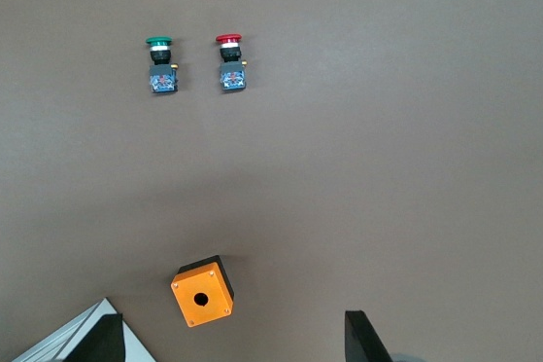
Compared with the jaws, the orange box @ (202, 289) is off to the left.
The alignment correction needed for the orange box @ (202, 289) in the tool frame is 0.074 m to the left and 0.154 m down.
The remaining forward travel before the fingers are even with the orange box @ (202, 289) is 0.402 m.
